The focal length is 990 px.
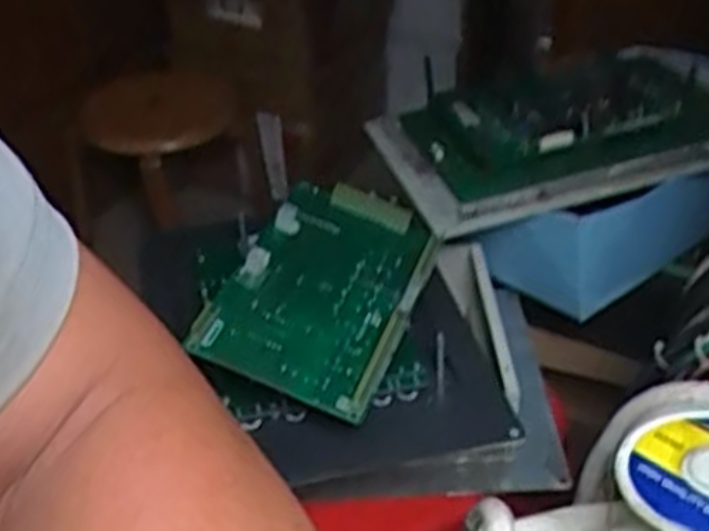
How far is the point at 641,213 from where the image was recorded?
0.762 metres

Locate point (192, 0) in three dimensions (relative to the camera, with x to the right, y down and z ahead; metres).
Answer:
(-0.244, -0.399, 1.485)

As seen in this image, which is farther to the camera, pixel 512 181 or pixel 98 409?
pixel 512 181

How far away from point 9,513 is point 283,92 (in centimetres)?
132.8

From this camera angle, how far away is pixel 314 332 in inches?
24.71

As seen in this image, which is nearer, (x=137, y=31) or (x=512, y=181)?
(x=512, y=181)

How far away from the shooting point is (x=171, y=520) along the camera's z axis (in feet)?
0.752

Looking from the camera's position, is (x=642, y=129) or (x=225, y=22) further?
(x=225, y=22)

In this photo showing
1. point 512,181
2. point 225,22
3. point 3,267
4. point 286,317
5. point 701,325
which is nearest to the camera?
point 3,267

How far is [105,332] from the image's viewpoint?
26.3 cm

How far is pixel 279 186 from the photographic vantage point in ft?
5.265

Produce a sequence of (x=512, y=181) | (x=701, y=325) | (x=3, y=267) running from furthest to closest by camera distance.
(x=512, y=181) > (x=701, y=325) > (x=3, y=267)

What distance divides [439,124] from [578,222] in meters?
0.172

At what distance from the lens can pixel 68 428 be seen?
24.8 centimetres

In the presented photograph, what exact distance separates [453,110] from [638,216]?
0.184 metres

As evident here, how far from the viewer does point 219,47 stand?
1.490 meters

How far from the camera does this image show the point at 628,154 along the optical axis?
790mm

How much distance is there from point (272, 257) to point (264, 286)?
2.4cm

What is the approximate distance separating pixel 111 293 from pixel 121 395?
0.034 metres

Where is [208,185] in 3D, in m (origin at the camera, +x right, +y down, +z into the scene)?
(-0.253, -0.139, 1.703)

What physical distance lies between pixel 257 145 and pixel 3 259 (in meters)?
1.368

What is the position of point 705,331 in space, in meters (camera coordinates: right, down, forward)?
(0.182, 0.034, 0.515)

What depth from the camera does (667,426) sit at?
0.341 meters
